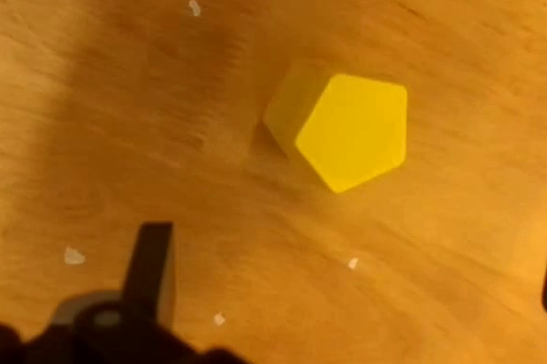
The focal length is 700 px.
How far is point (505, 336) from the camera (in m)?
0.316
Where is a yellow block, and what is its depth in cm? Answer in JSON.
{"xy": [355, 130], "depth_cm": 22.4}
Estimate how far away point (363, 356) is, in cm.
30.0
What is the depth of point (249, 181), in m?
0.265
